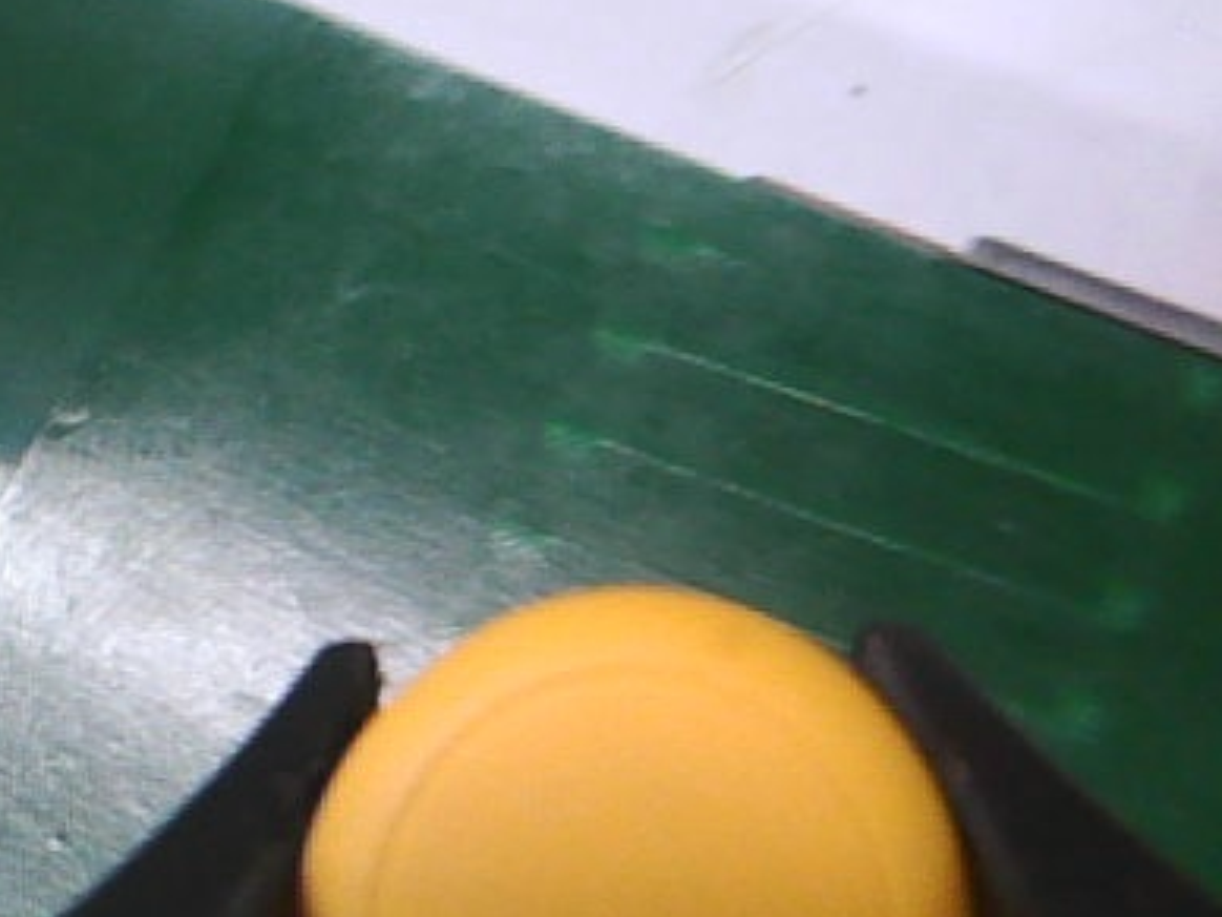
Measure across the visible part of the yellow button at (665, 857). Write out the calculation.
True span ~ 3.6 cm
Edge pixels: (307, 857), (959, 857)
Span in the image = 959 - 307 = 652 px
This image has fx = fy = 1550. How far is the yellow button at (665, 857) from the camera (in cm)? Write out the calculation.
Distance = focal length * true span / span in the image = 1550 * 3.6 / 652 = 8.6 cm
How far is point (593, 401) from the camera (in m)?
0.21
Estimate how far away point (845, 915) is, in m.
0.08
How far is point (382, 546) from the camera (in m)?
0.20
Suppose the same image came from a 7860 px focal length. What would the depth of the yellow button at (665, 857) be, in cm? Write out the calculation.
Distance = focal length * true span / span in the image = 7860 * 3.6 / 652 = 43.4 cm
